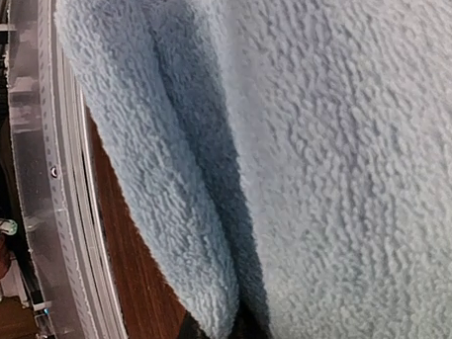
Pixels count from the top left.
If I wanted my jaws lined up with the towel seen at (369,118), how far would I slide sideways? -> It comes to 0.027 m to the right.
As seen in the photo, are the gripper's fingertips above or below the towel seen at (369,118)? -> In the photo, the gripper's fingertips are below the towel seen at (369,118).
